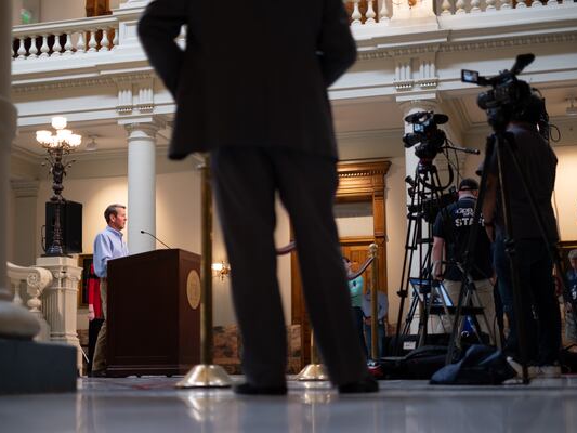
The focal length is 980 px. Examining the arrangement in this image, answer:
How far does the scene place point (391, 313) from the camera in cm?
1618

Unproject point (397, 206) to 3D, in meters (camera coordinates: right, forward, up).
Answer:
(1.82, 16.38, 0.17)

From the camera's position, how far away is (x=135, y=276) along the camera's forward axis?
8.61 m

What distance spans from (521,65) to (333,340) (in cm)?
186

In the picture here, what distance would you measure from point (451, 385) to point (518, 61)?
138 centimetres

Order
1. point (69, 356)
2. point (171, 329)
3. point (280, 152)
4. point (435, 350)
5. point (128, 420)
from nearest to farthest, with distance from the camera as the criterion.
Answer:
1. point (128, 420)
2. point (280, 152)
3. point (69, 356)
4. point (435, 350)
5. point (171, 329)

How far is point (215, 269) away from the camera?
16.7m

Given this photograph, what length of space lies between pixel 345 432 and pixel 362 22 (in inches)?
530

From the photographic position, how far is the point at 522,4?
13.3m

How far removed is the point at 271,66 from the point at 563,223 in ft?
46.0

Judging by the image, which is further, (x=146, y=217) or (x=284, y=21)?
(x=146, y=217)

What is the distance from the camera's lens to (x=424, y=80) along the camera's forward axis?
42.8 ft

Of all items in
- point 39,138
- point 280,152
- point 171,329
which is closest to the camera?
point 280,152

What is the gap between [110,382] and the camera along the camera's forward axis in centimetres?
521

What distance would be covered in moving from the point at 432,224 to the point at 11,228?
1243 cm

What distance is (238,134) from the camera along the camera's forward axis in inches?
107

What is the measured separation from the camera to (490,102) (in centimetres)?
427

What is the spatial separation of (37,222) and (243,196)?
1664 cm

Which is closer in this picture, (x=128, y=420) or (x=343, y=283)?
(x=128, y=420)

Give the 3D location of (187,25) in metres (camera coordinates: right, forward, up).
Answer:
(-0.30, 2.96, 0.58)

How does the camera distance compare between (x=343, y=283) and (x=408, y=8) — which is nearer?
(x=343, y=283)

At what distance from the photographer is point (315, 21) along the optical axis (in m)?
2.90

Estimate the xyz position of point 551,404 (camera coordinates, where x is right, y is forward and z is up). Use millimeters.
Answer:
(674, 2519, -481)
